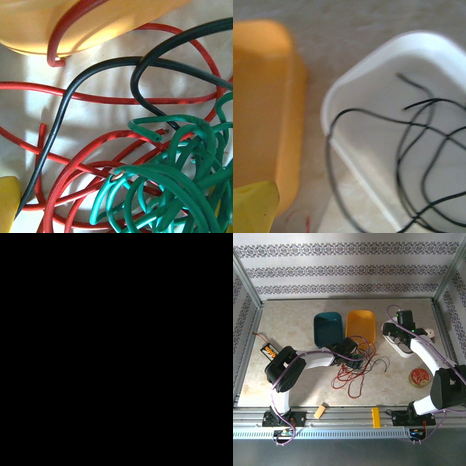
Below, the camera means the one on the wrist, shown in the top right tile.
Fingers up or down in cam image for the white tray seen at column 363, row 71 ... up
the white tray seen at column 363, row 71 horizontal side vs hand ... left
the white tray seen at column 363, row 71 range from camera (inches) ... 9.6
